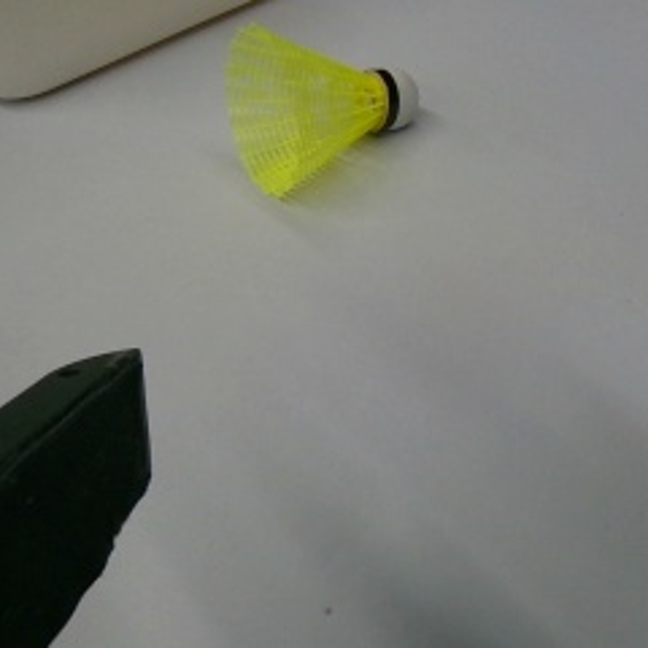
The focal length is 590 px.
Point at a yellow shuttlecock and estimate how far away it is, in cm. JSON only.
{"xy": [309, 101], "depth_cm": 23.3}
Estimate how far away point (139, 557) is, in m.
0.155
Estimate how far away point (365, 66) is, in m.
0.318
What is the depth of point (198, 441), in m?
0.176
